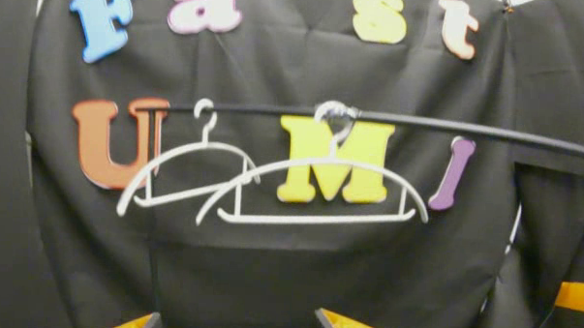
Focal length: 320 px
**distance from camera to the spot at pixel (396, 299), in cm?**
95.5 cm

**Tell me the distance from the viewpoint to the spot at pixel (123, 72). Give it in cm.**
73.6 cm

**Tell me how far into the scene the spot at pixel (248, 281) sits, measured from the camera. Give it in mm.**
888 mm

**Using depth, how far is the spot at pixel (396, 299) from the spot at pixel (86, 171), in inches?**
43.7 in

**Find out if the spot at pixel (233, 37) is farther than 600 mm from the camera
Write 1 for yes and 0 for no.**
1

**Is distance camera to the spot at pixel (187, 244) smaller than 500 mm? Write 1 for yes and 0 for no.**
0

